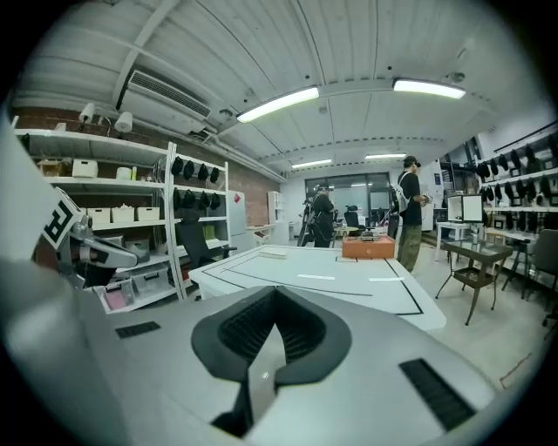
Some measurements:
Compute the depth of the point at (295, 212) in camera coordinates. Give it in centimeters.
546 cm, roughly.
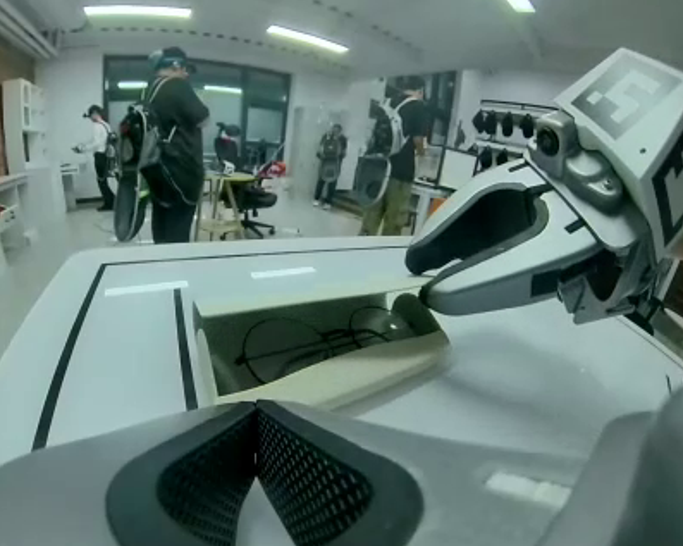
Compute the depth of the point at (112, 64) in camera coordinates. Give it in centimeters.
232 cm, roughly.
